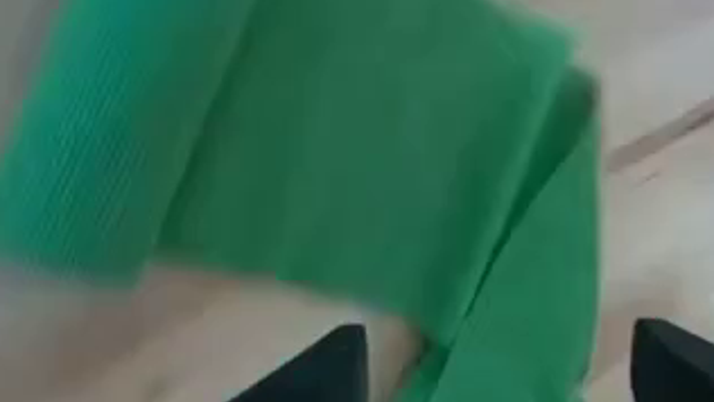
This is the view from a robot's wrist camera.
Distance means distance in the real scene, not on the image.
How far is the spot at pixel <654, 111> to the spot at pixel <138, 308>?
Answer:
20.0 cm
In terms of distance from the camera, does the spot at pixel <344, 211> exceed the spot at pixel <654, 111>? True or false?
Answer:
false
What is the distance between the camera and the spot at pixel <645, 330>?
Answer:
9.7 cm
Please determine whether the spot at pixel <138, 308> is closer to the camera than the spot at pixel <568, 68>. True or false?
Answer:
true
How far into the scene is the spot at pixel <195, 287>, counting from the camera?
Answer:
18.9 cm
